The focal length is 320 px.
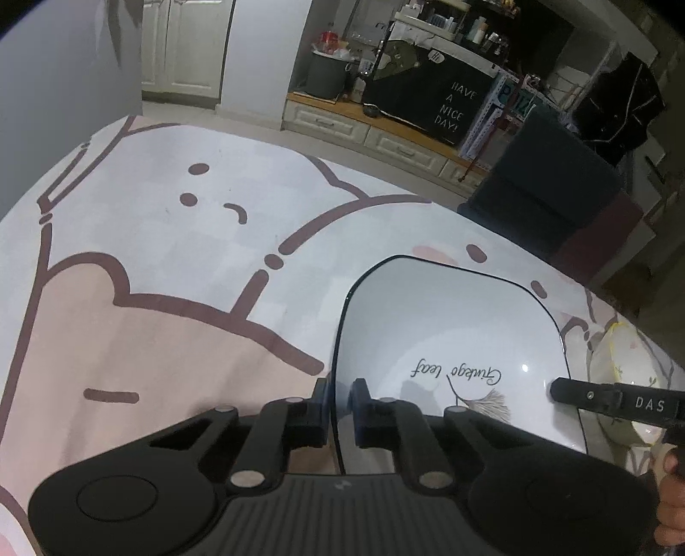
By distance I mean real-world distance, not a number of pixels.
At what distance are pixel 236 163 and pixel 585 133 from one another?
184.5 cm

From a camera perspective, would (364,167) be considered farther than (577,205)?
Yes

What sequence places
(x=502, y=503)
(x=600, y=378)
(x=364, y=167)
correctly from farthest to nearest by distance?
(x=364, y=167), (x=600, y=378), (x=502, y=503)

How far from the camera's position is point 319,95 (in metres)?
1.507

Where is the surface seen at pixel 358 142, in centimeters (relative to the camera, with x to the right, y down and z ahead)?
(9.7, -99.1, 168.2)

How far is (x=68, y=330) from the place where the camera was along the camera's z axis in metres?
0.153

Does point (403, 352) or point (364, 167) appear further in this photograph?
point (364, 167)

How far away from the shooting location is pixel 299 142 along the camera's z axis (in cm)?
164.6

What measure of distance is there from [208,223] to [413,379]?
0.617 ft

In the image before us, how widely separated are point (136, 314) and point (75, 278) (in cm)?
6.5

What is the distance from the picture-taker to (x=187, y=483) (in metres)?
0.053

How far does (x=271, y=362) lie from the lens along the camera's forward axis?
188mm

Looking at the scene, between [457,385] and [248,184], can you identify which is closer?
[457,385]

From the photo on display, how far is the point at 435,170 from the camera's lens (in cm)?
171.1

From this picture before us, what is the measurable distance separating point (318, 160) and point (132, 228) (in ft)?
0.649

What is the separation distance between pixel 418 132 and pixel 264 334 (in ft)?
5.891

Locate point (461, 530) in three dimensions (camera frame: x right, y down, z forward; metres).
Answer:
(0.020, 0.036, 0.042)

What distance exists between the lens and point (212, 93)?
1.540 metres

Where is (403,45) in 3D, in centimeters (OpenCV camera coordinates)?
(32.5, -139.2, 120.7)

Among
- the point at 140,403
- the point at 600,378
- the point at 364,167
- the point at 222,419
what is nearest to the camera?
the point at 222,419

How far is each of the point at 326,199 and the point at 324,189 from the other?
0.048ft

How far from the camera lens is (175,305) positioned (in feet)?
0.614

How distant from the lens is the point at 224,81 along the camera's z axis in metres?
1.450
